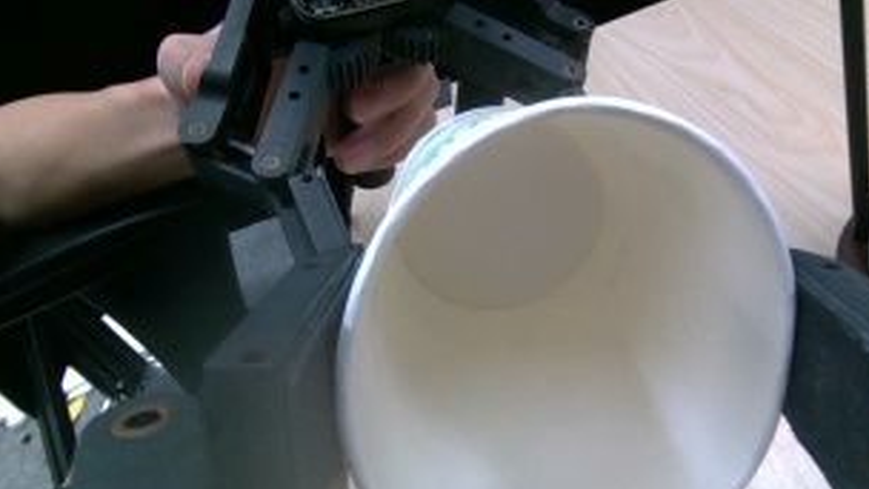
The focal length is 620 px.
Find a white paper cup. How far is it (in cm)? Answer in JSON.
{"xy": [567, 333], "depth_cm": 14.3}
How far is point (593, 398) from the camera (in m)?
0.12
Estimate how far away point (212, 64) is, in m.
0.17
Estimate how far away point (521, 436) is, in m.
0.11
